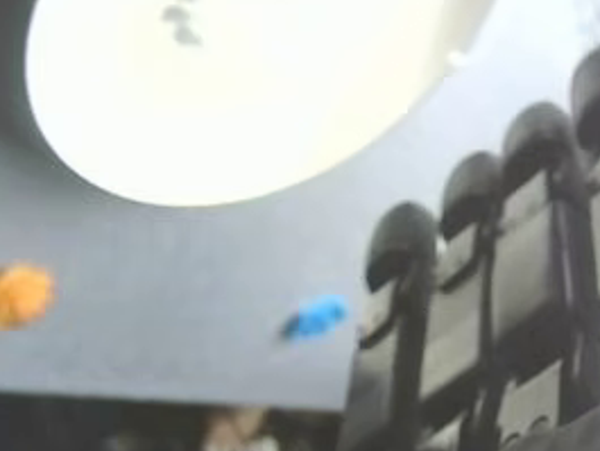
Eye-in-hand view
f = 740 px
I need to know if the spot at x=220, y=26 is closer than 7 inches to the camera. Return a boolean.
False
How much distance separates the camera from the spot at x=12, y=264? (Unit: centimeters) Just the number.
37.3
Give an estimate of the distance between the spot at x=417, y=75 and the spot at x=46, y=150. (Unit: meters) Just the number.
0.157
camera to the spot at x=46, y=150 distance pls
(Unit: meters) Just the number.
0.325
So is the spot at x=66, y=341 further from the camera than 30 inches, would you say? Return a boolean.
False
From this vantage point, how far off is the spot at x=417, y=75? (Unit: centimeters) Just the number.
34.5
